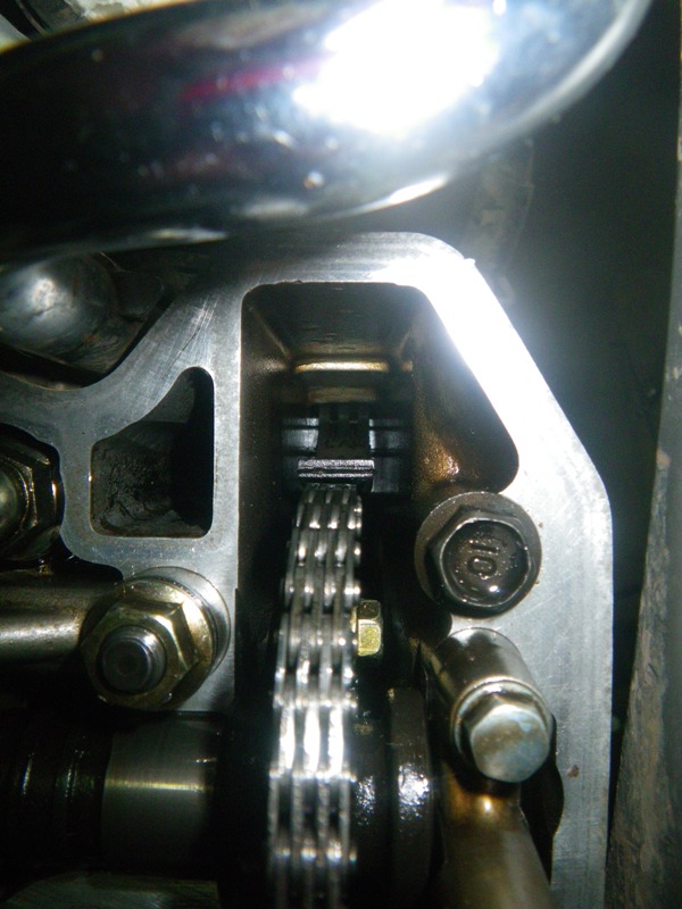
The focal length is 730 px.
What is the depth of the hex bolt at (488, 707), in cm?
9.6
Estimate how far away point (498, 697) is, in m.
0.089
